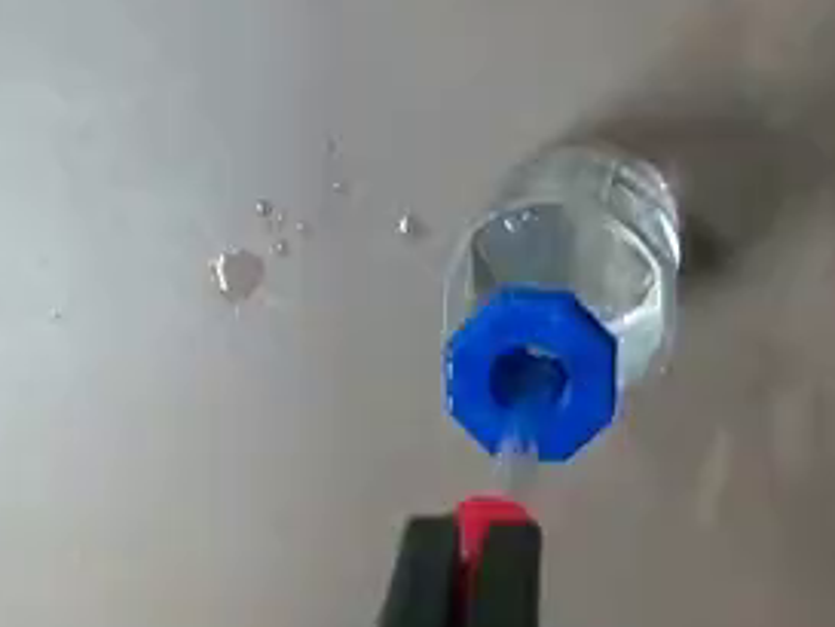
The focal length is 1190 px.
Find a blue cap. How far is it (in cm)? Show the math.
Position in the image: (533, 365)
Edge pixels: (448, 374), (616, 374)
Apparent size = 616 - 448 = 168 px
True size ≈ 3.4 cm
Distance = focal length × true size / apparent size = 1190 × 3.4 / 168 = 24.1 cm
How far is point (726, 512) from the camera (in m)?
0.356
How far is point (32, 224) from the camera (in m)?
0.363
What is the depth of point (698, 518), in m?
0.358
